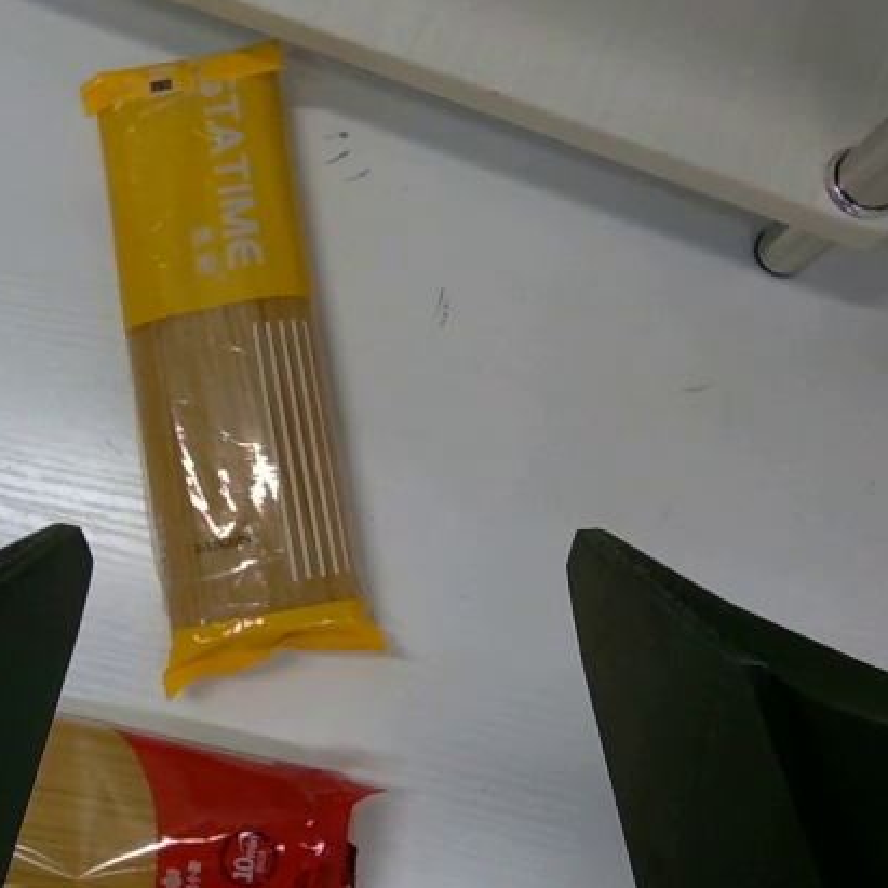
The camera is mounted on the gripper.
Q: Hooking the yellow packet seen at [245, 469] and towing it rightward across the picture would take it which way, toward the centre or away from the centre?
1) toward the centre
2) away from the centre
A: 1) toward the centre
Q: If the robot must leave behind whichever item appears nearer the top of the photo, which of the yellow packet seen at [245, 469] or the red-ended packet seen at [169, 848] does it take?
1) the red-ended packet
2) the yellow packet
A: 1) the red-ended packet
